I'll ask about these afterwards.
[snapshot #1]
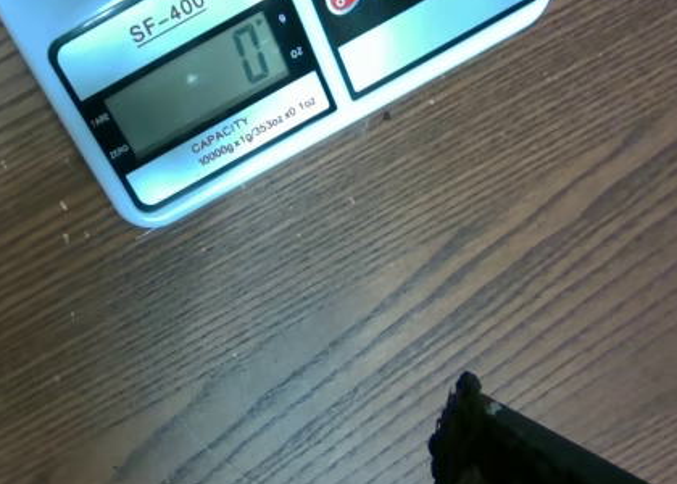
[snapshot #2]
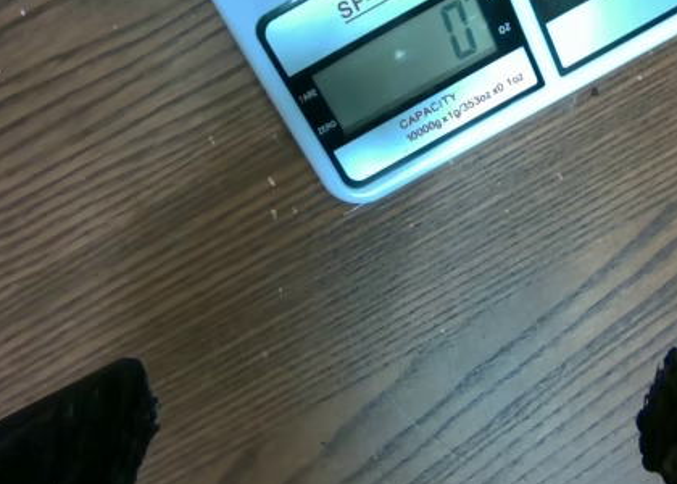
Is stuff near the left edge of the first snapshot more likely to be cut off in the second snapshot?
no
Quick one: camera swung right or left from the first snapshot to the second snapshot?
left
